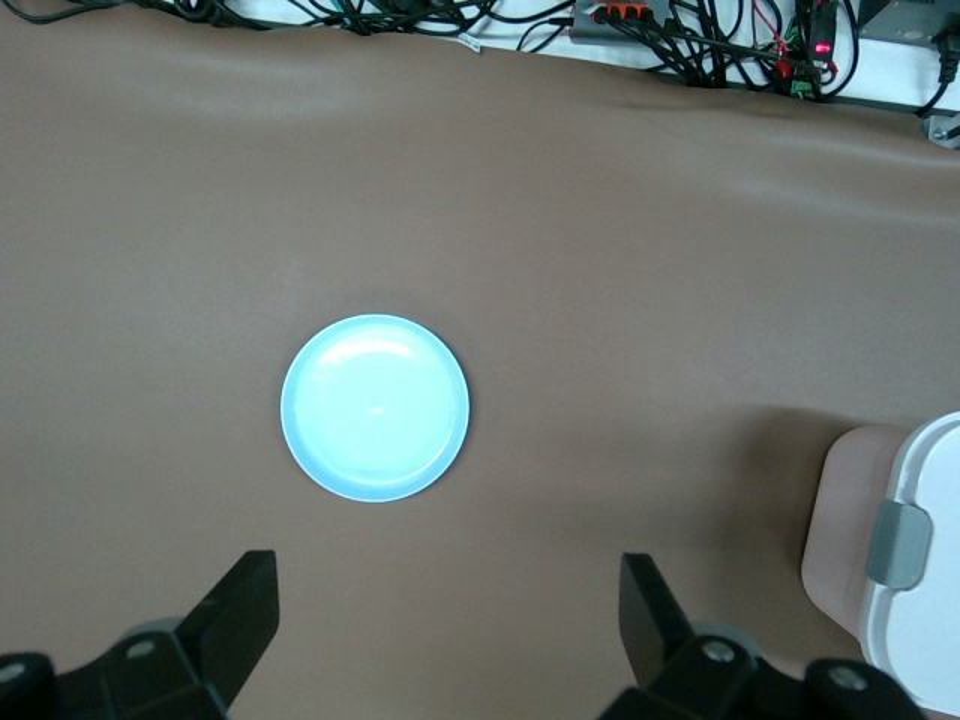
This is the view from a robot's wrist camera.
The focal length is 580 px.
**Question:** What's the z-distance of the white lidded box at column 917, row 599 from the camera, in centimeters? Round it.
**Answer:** 45 cm

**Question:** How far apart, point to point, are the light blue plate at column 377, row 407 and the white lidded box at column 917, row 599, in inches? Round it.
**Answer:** 19 in

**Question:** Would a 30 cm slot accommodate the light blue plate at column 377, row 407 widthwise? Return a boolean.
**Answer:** True

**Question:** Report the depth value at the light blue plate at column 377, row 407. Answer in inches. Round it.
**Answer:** 23 in

